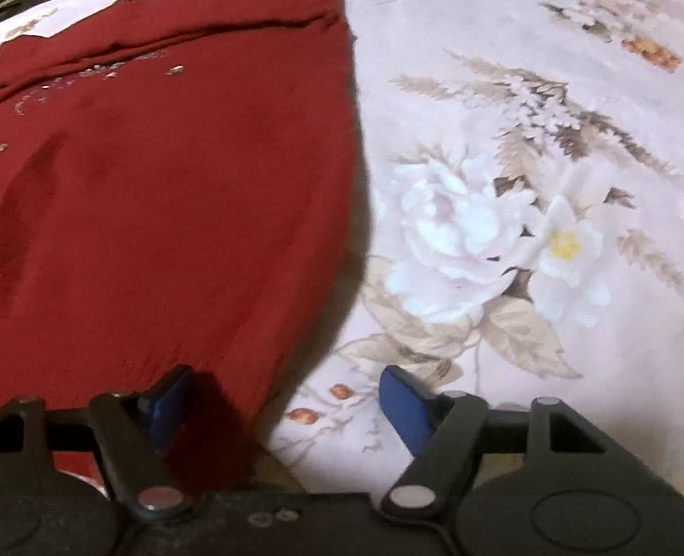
What's the range from the camera to pixel x=104, y=443?
[A] 3 cm
[B] 7 cm
[C] 1 cm
Answer:
[B] 7 cm
If I'm looking through this camera, how far away is pixel x=325, y=54?
[A] 28 cm
[B] 47 cm
[C] 17 cm
Answer:
[A] 28 cm
What is the true 3D distance from pixel x=377, y=213 to pixel x=325, y=54?
[A] 4 cm
[B] 6 cm
[C] 15 cm
[D] 10 cm
Answer:
[C] 15 cm
